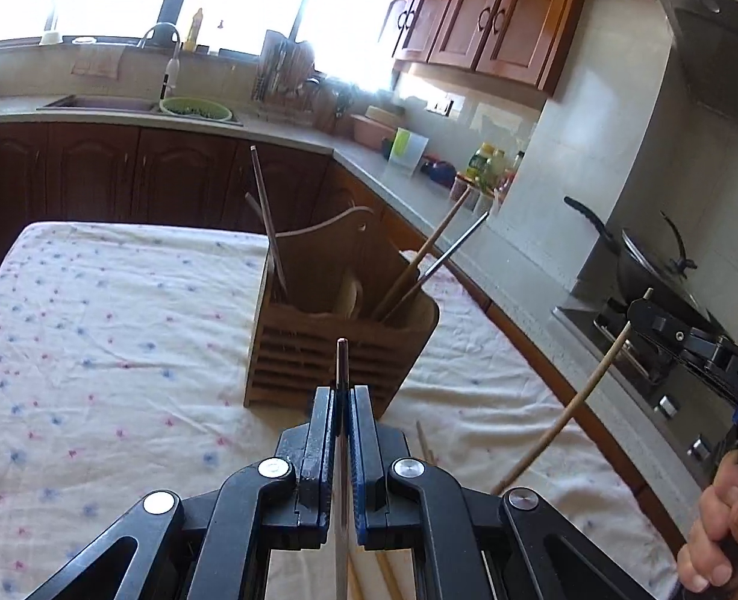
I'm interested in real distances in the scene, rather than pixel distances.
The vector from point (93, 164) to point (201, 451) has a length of 1207 mm.
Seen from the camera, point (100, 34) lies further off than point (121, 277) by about 715 mm.
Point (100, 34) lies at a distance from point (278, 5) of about 936 mm.
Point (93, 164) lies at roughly 952 mm from the camera.
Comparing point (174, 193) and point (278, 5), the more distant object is point (278, 5).
